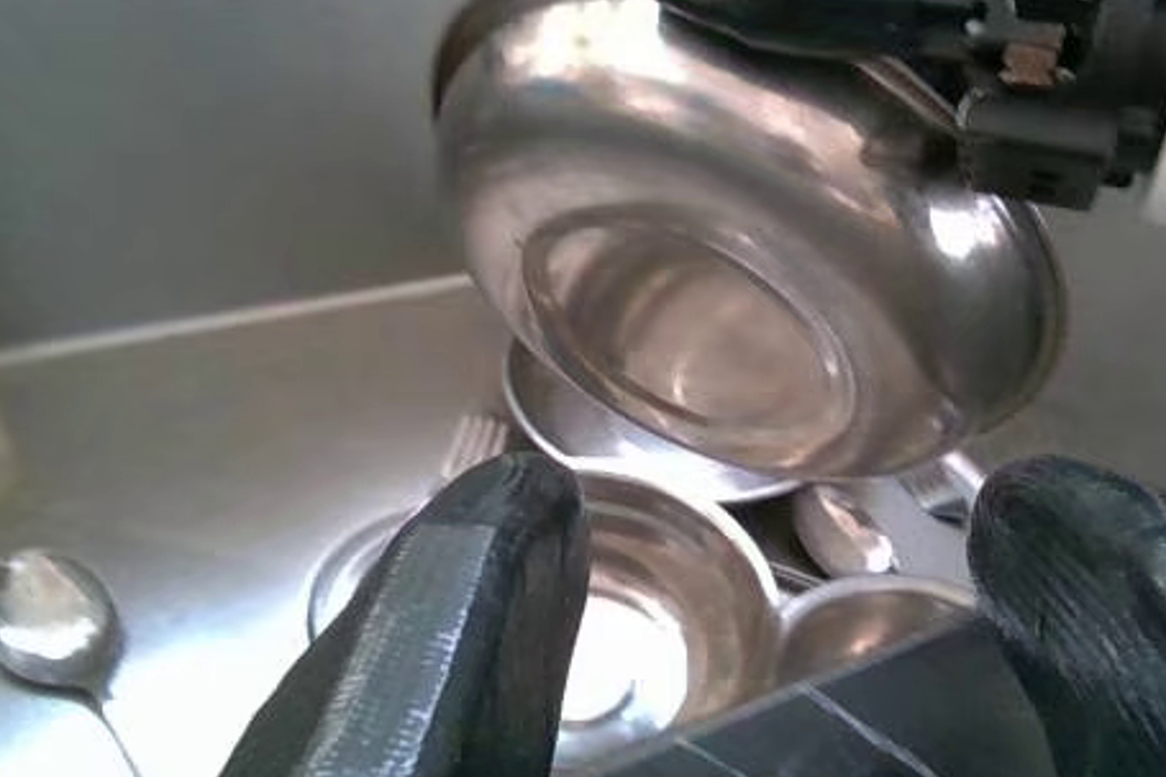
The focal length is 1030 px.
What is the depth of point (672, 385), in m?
0.30
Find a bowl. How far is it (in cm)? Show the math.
Location: (734, 280)
Edges: (436, 108), (1044, 376)
Span in the image = √((1044 − 436)² + (376 − 108)²) = 664 px
Actual span ≈ 16.3 cm
Distance from the camera = focal length × actual span ÷ span in the image = 1030 × 16.3 ÷ 664 = 25.3 cm
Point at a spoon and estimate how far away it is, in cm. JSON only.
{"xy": [47, 616], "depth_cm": 35.2}
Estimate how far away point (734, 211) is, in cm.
22.4
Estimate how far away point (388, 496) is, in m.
0.44
